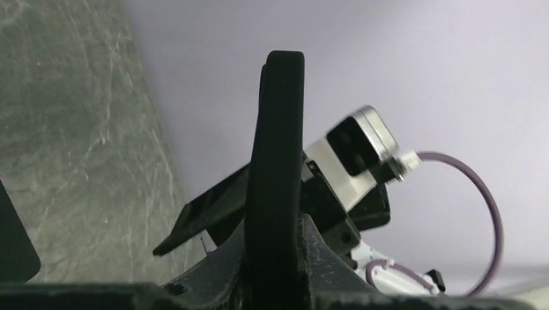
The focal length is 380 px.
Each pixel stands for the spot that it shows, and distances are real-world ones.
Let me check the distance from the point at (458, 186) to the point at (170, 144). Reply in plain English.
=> As the crow flies, the point at (458, 186) to the point at (170, 144) is 25 inches.
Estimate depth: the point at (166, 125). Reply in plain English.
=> The point at (166, 125) is at a depth of 33 inches.
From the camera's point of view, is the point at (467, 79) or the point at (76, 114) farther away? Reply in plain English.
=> Between the point at (76, 114) and the point at (467, 79), the more distant from the lens is the point at (467, 79).
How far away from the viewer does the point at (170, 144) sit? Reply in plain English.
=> Along the camera's viewing axis, the point at (170, 144) is 33 inches out.
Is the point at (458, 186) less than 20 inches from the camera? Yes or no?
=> No
